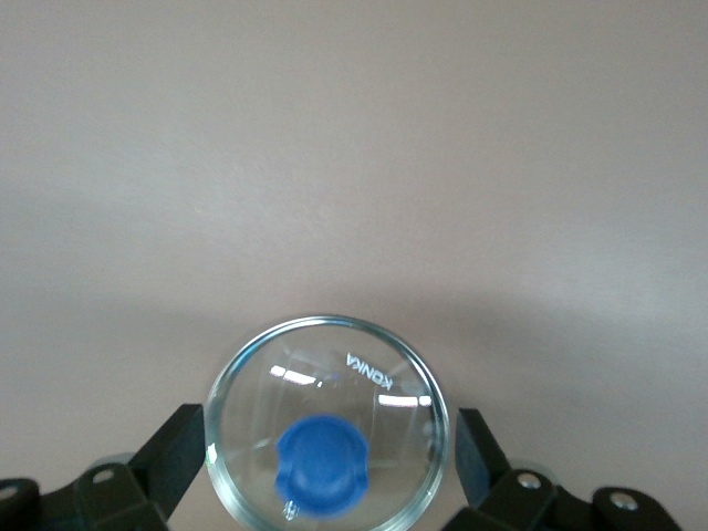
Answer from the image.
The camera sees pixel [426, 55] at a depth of 30.6 centimetres.
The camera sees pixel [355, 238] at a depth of 30.8 centimetres.
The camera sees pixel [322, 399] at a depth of 31.0 centimetres.
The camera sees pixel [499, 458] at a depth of 11.8 centimetres.
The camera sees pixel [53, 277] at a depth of 30.8 centimetres.
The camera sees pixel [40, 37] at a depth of 30.4 centimetres.
